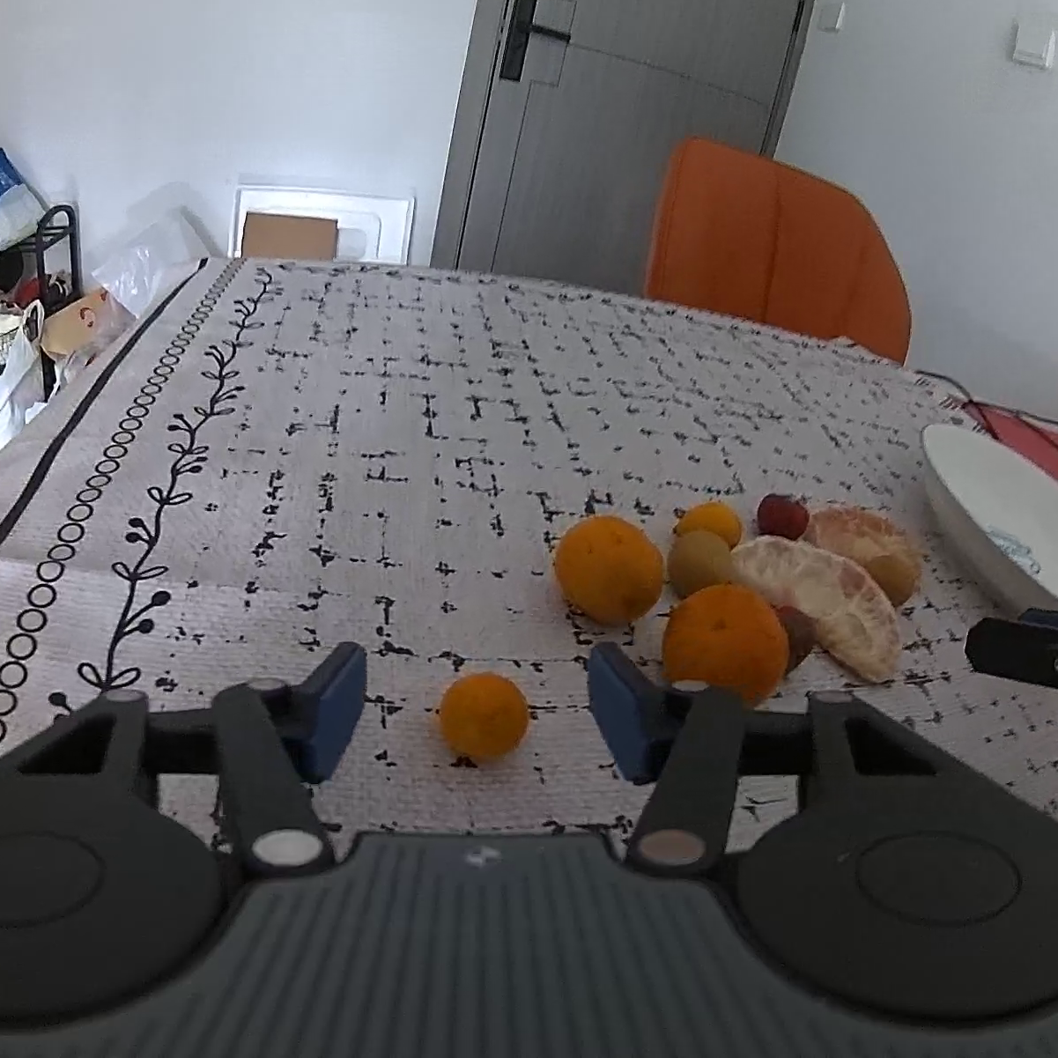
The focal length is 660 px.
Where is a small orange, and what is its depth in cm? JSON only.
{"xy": [483, 717], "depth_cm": 17.2}
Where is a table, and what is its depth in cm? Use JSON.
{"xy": [397, 407], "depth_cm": 32.0}
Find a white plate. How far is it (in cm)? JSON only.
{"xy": [1015, 519], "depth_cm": 35.8}
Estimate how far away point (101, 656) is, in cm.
17.7
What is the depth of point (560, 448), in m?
0.311
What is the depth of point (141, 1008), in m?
0.035
